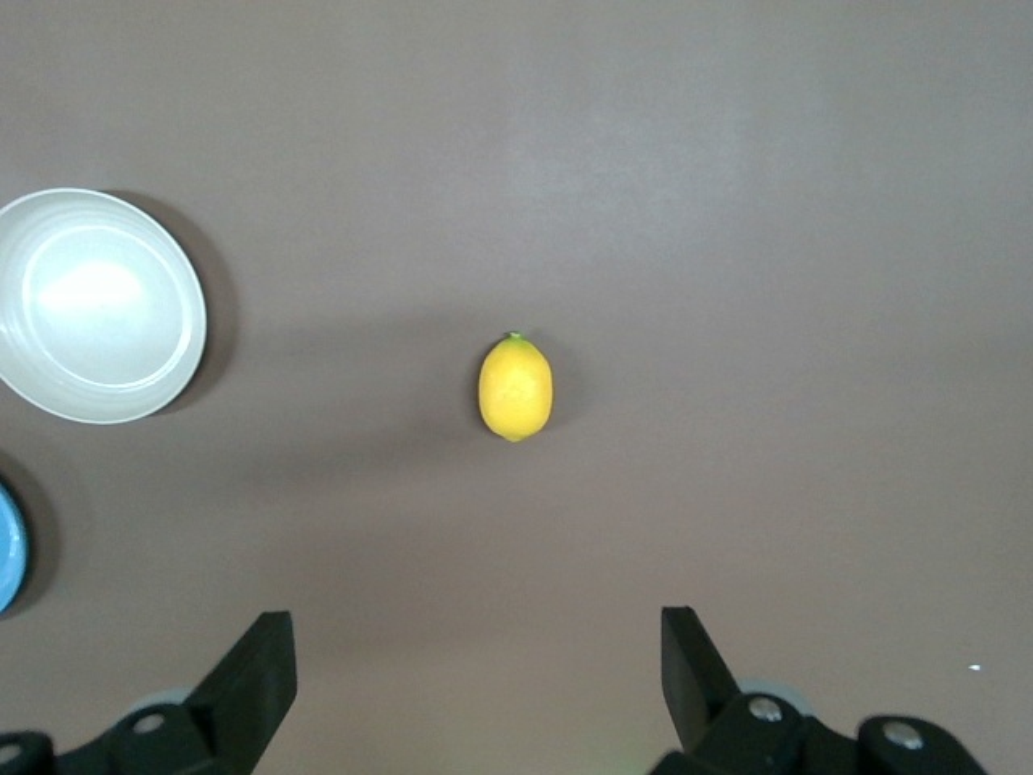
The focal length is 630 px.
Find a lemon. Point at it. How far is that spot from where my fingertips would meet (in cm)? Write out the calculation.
Where the fingertips would meet: at (479, 617), depth ≈ 16.4 cm
Lemon: at (514, 391), depth ≈ 50.5 cm
Forward = object depth − fingertip depth = 50.5 − 16.4 = 34.1 cm
Right of the fingertips ≈ 0.6 cm
Down from the fingertips ≈ -5.9 cm
Total distance = √(forward² + right² + down²) = √(34.1² + 0.6² + (-5.9)²) = 34.6 cm
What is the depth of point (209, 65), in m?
0.502
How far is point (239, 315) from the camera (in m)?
0.547
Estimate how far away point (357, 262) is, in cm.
53.8
